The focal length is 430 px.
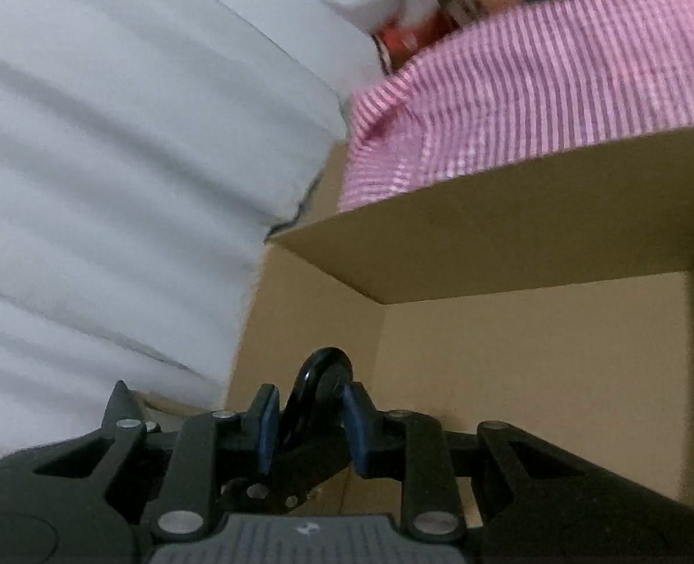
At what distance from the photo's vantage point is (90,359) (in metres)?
0.852

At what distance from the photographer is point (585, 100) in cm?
24.7

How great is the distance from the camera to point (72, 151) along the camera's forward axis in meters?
0.831

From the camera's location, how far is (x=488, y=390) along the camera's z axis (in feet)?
0.753

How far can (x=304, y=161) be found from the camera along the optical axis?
1238 mm

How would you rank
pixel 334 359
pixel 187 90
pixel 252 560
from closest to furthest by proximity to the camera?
pixel 252 560 → pixel 334 359 → pixel 187 90

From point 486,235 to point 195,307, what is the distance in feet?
3.207

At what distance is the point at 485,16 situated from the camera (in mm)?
854

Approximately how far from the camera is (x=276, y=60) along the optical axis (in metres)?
1.155

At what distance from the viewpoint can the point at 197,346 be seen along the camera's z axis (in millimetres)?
1040

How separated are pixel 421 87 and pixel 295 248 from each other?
198 millimetres

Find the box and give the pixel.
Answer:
(506, 218)

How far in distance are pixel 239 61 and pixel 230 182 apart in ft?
1.107

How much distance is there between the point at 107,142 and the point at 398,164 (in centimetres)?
85.6

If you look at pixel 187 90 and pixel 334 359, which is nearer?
pixel 334 359

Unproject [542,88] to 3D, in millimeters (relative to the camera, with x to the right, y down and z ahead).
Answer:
(145, -142, 273)

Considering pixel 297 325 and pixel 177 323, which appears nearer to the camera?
pixel 297 325

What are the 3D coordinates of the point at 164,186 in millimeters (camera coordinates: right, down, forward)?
(-451, -245, 999)
